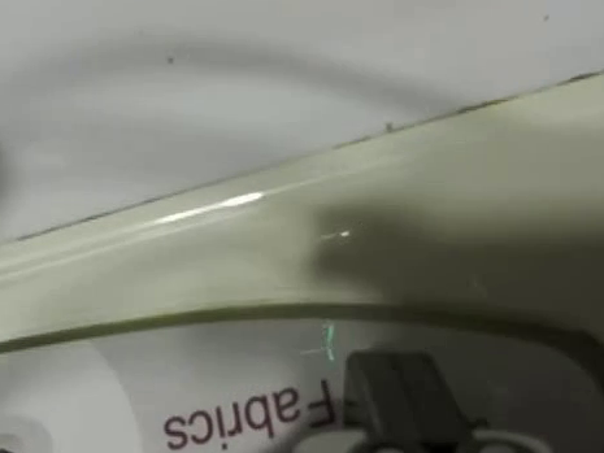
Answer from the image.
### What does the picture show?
A close-up of a glossy cream-coloured curved surface between paler surfaces, with upside-down printed text and a dark gripper-like part at the bottom.

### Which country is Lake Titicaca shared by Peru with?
Bolivia

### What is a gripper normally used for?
Grasping and holding objects

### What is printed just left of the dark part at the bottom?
The word "Fabrics", upside down

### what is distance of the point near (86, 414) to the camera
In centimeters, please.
Roughly 18.3 cm from the viewpoint.

